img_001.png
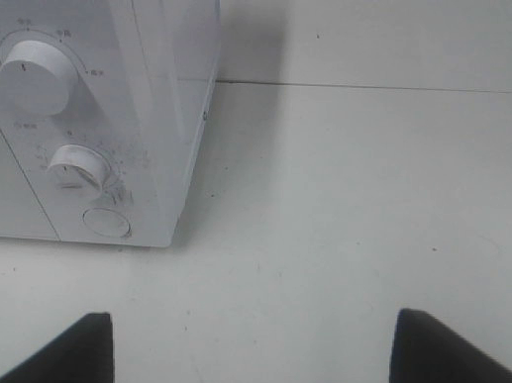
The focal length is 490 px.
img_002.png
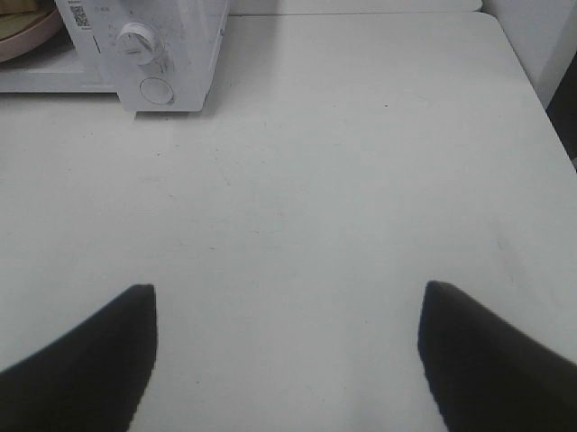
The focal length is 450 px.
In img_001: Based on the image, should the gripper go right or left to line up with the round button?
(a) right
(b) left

b

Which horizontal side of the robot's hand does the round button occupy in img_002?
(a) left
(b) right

a

